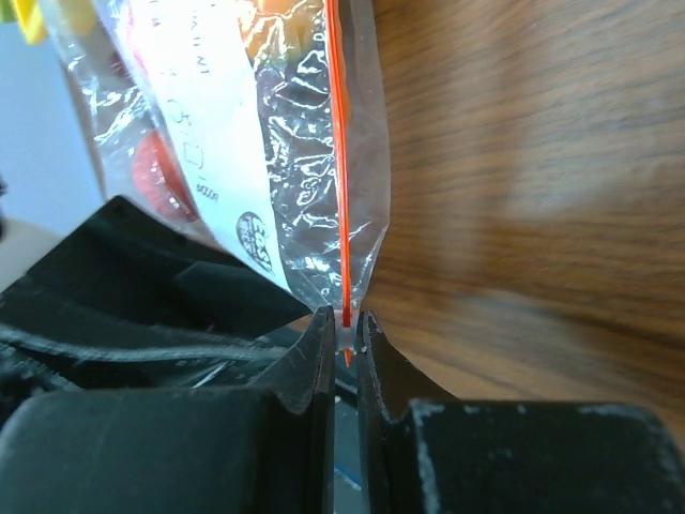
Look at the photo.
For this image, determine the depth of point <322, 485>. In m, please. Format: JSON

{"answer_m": 0.065}

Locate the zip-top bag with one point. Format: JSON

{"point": [289, 182]}

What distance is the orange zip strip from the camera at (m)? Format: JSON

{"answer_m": 0.134}

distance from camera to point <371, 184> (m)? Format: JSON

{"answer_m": 0.157}

